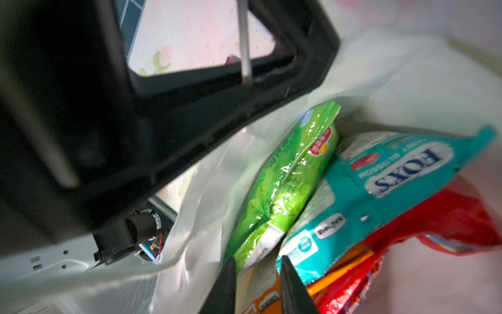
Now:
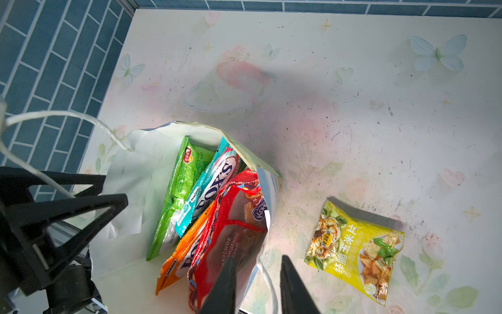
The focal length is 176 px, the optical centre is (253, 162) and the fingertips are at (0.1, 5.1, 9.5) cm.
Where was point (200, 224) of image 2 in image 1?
[335, 282]
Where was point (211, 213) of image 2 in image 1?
[360, 275]
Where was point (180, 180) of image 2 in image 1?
[291, 181]
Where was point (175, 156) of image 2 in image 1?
[286, 132]
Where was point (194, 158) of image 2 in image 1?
[330, 149]
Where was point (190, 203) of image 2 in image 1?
[315, 239]
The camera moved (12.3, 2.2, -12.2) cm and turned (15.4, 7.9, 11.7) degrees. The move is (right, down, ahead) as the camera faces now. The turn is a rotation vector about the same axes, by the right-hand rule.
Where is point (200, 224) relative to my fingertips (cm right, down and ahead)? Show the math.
Same point in image 1: (335, 282)
Lens distortion: small
Without the rotation = (335, 282) rotated by (-15.4, -7.9, -11.7) degrees = (354, 333)
Shift in x = 354 - 200 = 154 px
Pixels from centre = 354 - 253 = 101 px
Depth = (focal length · move right - pixels from centre · move ahead) / shift = (176 · 12.3 - 101 · (-12.2)) / 154 = (2164.8 - (-1232.2)) / 154 = 3397 / 154 = 22.1 cm
Right of the camera ≈ -6.5 cm
Down from the camera ≈ 7.2 cm
Offset = (right, down, depth) - fingertips = (-6.5, 7.2, 22.1) - (0.1, 5.1, 9.5) = (-6.6, 2.1, 12.6) cm
Between the fingers? no
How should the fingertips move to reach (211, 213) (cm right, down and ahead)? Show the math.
Same point in image 1: (360, 275)
Lens distortion: small
Without the rotation = (360, 275) rotated by (-15.4, -7.9, -11.7) degrees = (376, 314)
Shift in x = 376 - 211 = 165 px
Pixels from centre = 376 - 253 = 123 px
Depth = (focal length · move right - pixels from centre · move ahead) / shift = (176 · 12.3 - 123 · (-12.2)) / 165 = (2164.8 - (-1500.6)) / 165 = 3665.4 / 165 = 22.2 cm
Right of the camera ≈ -5.3 cm
Down from the camera ≈ 6.0 cm
Offset = (right, down, depth) - fingertips = (-5.3, 6.0, 22.2) - (0.1, 5.1, 9.5) = (-5.4, 0.9, 12.7) cm
Between the fingers? no
